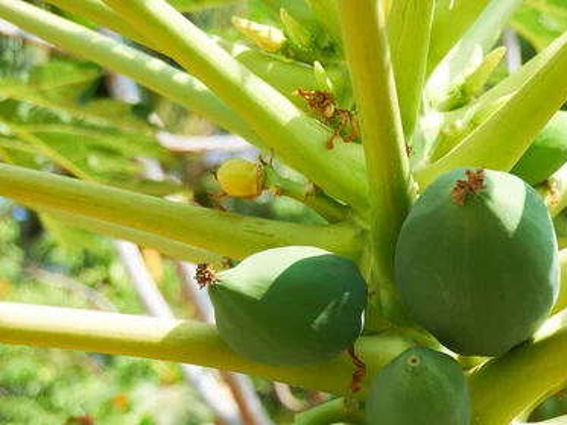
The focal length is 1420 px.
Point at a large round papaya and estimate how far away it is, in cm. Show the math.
Location: (478, 261)
Edges: (471, 170), (485, 355)
Size in the image = √((485 - 471)² + (355 - 170)²) = 186 px
Real size ≈ 13.1 cm
Distance = focal length × real size / size in the image = 1420 × 13.1 / 186 = 100.0 cm
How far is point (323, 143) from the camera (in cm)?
117.1
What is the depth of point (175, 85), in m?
1.305
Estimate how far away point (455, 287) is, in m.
1.002
